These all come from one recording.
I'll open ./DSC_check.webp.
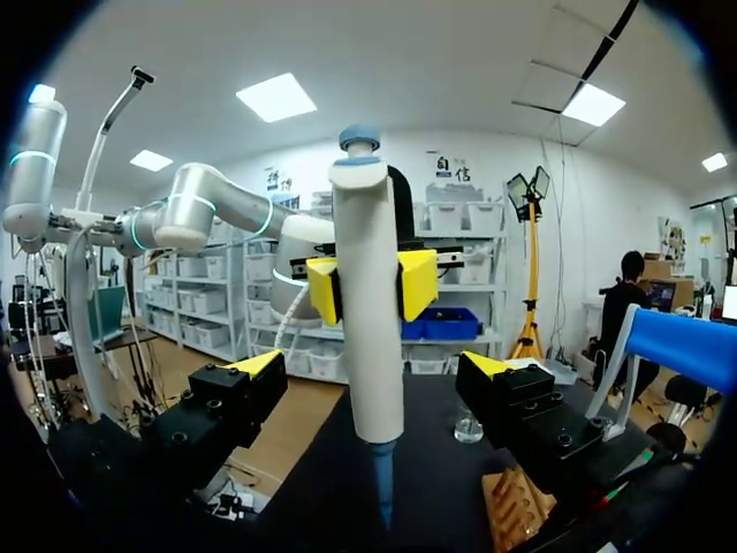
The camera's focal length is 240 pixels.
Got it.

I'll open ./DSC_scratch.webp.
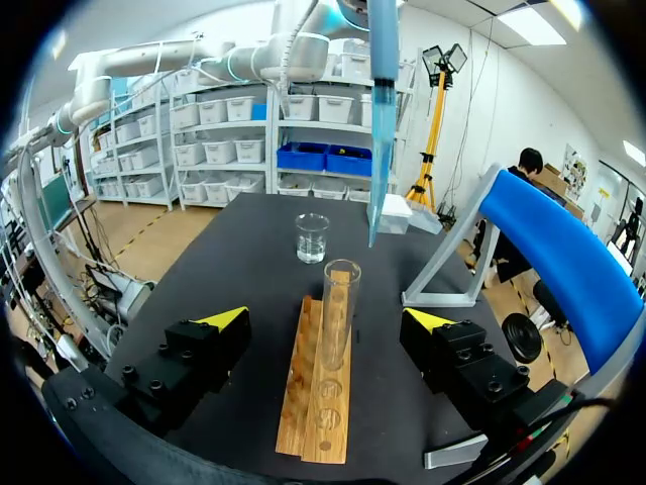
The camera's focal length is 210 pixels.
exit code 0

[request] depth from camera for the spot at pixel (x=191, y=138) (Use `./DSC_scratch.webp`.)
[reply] around 2.08 m
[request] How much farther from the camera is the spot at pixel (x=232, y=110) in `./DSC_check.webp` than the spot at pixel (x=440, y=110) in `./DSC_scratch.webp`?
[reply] 0.39 m
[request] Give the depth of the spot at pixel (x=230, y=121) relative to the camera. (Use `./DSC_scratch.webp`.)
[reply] around 1.63 m
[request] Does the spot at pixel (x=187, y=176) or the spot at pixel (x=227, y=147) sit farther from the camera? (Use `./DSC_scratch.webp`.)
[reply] the spot at pixel (x=187, y=176)
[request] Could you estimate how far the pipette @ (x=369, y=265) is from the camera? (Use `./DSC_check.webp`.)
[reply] around 0.08 m
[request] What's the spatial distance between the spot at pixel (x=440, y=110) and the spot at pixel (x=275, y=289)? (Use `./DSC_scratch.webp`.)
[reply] around 1.83 m
